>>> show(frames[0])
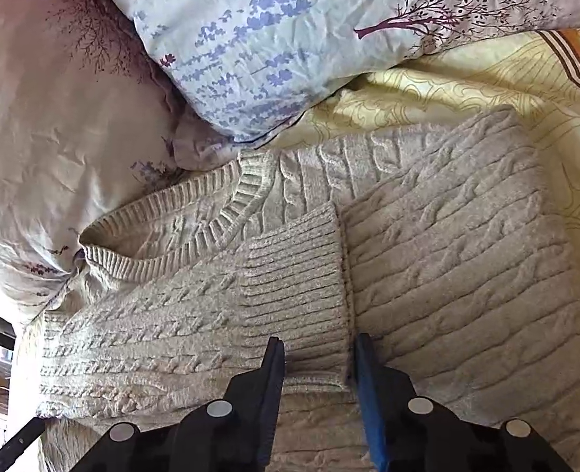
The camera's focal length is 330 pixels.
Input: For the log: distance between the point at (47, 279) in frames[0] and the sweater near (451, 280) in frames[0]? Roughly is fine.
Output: Approximately 0.43m.
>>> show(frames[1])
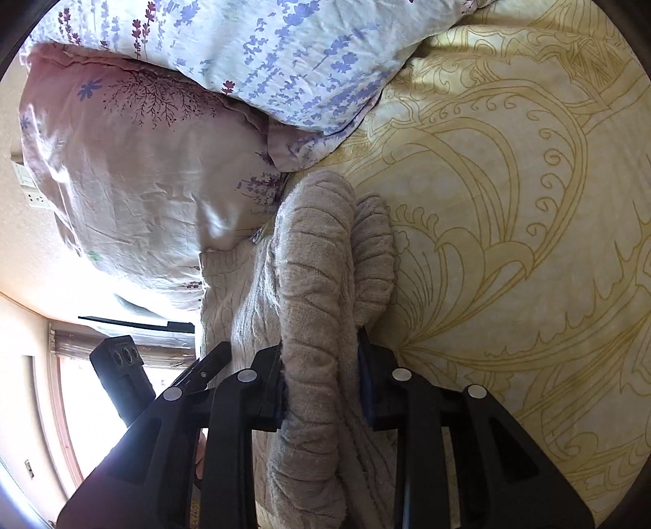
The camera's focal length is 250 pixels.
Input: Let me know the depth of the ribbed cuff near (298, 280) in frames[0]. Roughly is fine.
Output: Approximately 0.14m.
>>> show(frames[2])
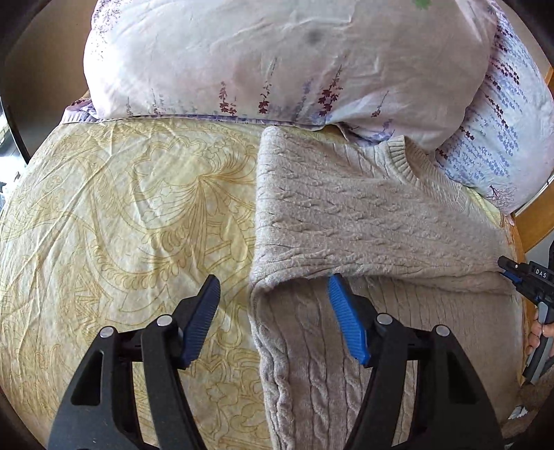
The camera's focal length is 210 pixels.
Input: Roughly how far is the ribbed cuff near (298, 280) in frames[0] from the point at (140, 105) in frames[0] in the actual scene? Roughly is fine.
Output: Approximately 0.20m.
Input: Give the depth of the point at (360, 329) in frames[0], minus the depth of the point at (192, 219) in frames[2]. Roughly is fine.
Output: -0.03m.
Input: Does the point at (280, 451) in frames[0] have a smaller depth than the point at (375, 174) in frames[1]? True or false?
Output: True.
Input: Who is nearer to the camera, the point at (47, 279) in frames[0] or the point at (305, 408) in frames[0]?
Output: The point at (305, 408) in frames[0].
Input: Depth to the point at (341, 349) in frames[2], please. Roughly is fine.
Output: Approximately 0.11m.
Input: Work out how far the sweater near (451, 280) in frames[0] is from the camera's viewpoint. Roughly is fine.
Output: Approximately 0.10m.
